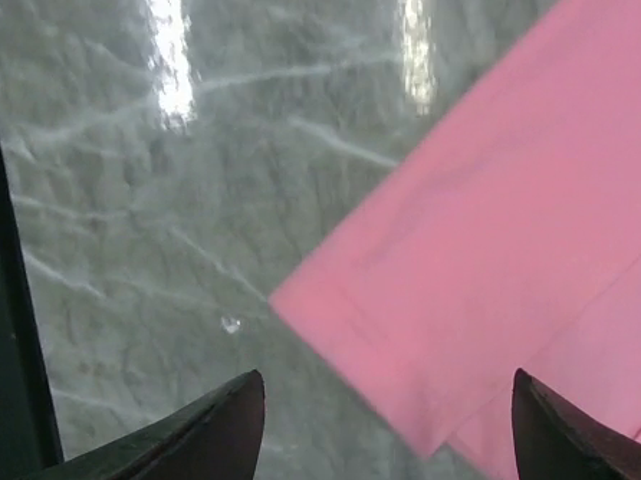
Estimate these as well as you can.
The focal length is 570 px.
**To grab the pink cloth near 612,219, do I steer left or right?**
My answer: right.

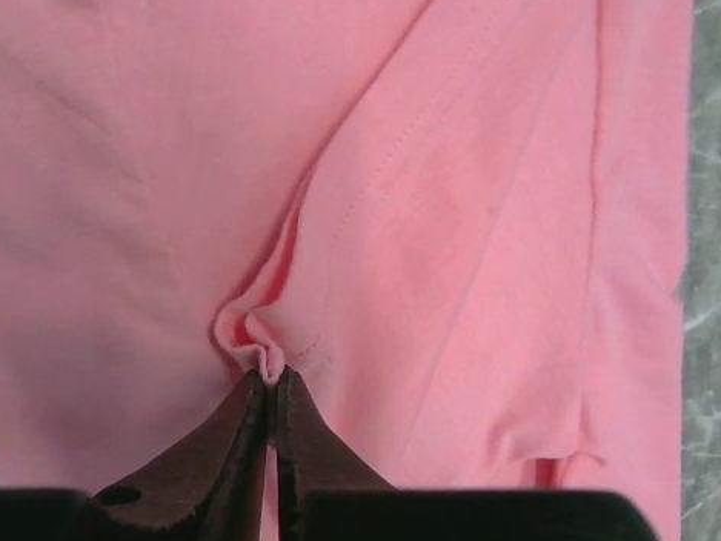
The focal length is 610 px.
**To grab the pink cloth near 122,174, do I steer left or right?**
My answer: left.

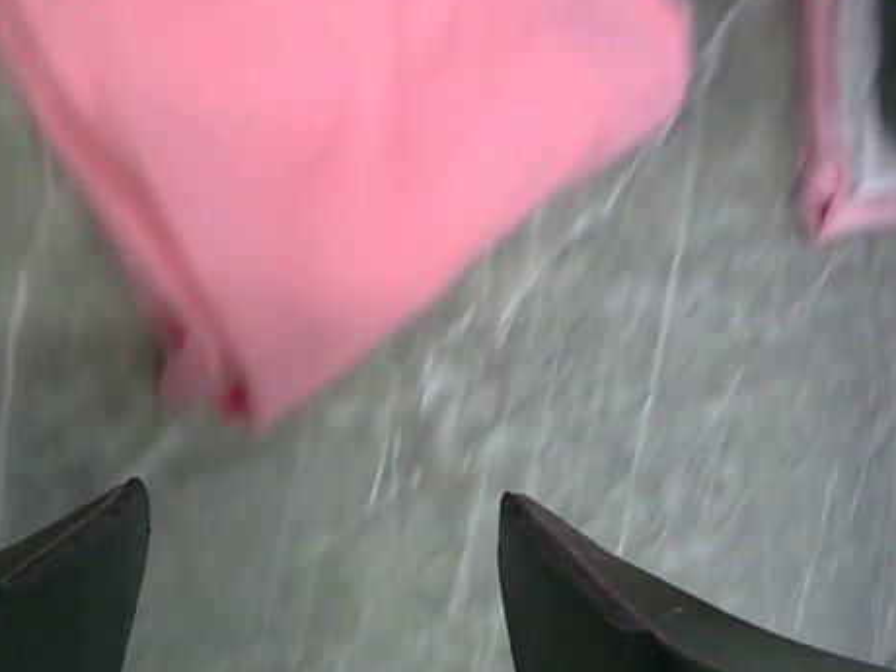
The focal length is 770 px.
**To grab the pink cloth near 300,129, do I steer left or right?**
My answer: left.

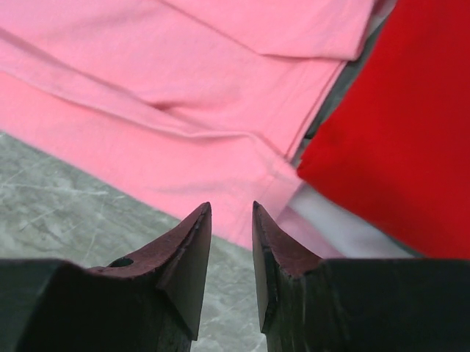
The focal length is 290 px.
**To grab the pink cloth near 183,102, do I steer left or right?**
My answer: left.

